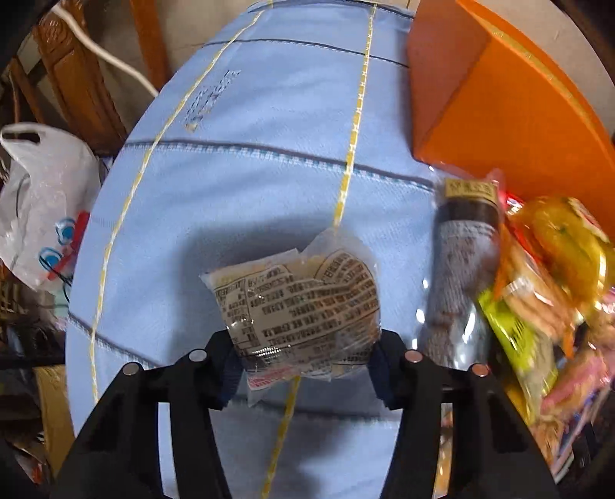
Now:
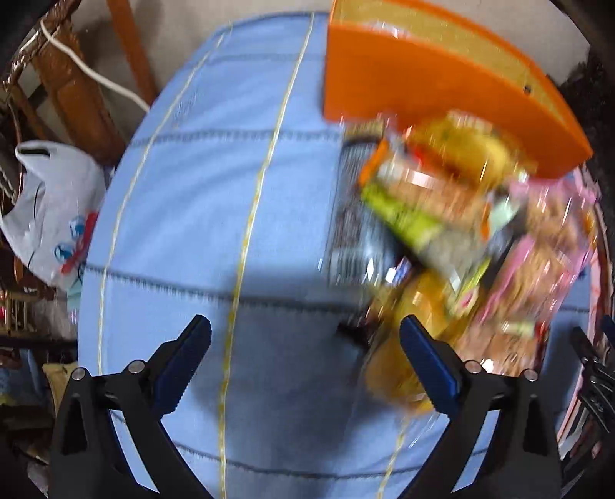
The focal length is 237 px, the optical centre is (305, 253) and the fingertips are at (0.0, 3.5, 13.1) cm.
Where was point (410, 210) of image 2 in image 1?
[521, 326]
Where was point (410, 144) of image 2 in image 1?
[517, 229]
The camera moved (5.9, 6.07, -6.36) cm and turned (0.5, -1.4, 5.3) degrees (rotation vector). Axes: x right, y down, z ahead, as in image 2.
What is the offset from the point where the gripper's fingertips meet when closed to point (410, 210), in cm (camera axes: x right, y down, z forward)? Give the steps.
Same point in image 1: (521, 326)
Lens distortion: too large to triangulate
Depth by eye ≈ 14.8 cm
Right of the camera ≈ 7.1 cm
Down from the camera ≈ -2.9 cm
From the fingertips = (right, down, depth) − fingertips = (7.1, -2.9, 14.8) − (0.0, 3.5, 13.1) = (7.1, -6.4, 1.7) cm
Would closing now pinch that exact spot? no
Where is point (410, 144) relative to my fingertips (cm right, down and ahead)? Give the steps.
Same point in image 1: (517, 229)
Lens distortion: too large to triangulate
Depth by eye ≈ 16.4 cm
Right of the camera ≈ 8.5 cm
Down from the camera ≈ -8.8 cm
From the fingertips = (right, down, depth) − fingertips = (8.5, -8.8, 16.4) − (0.0, 3.5, 13.1) = (8.5, -12.3, 3.3) cm
Would closing now pinch that exact spot? no
